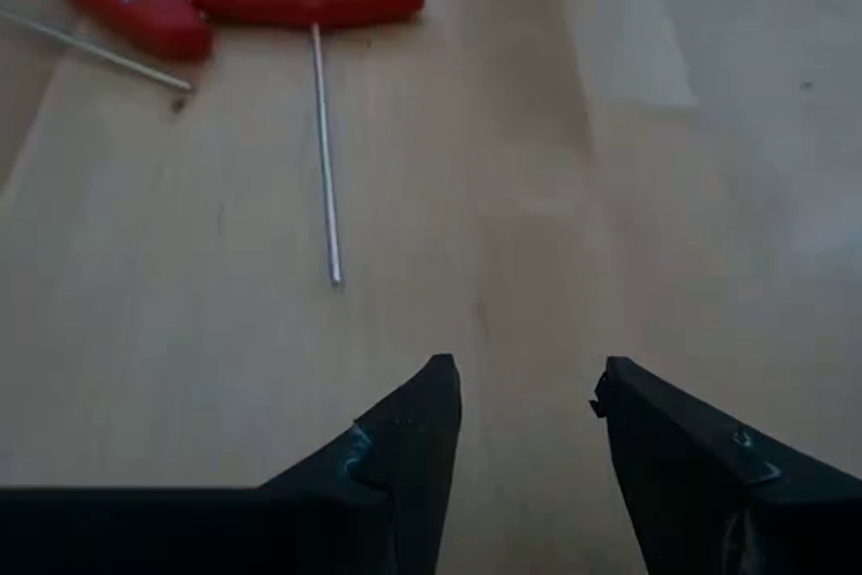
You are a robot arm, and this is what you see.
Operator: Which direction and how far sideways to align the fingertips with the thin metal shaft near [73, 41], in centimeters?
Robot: Left by 14.5 cm
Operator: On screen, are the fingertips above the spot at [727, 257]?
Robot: No
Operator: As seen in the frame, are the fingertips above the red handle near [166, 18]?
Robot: No
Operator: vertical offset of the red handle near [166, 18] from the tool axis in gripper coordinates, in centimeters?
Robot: Up by 7.7 cm
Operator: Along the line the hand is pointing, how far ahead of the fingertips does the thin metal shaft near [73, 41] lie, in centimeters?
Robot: About 9.2 cm
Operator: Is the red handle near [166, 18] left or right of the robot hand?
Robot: Left
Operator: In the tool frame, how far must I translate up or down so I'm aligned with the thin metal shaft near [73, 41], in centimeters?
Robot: Up by 7.1 cm
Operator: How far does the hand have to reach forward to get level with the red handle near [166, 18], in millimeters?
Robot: About 88 mm
